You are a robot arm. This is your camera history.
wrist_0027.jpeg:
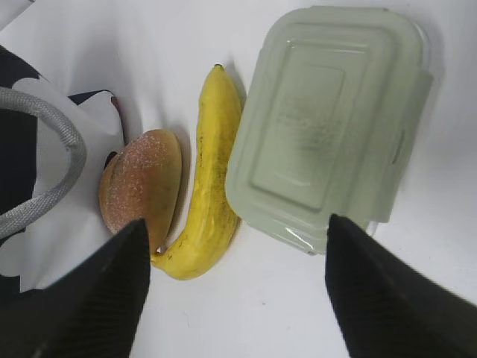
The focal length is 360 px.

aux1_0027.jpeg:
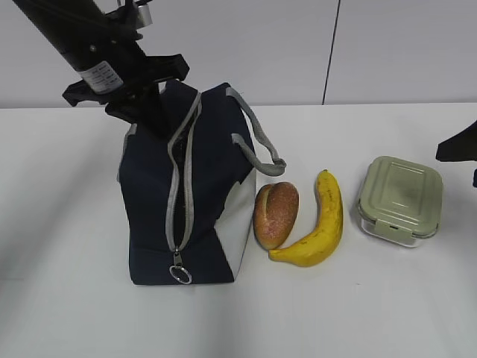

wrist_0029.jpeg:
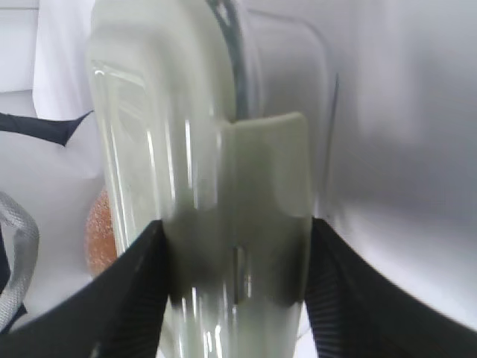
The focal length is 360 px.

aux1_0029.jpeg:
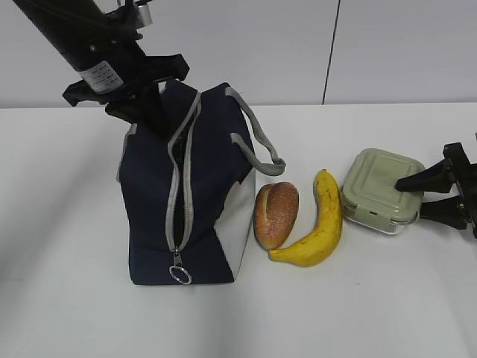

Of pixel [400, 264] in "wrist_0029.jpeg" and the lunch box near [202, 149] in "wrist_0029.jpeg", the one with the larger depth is pixel [400, 264] in "wrist_0029.jpeg".
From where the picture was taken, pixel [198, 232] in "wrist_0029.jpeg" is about 97 mm away.
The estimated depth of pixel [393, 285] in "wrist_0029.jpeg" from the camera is 79 mm.
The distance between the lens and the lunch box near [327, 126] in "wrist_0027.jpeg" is 215 mm.
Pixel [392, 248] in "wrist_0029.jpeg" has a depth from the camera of 127 mm.
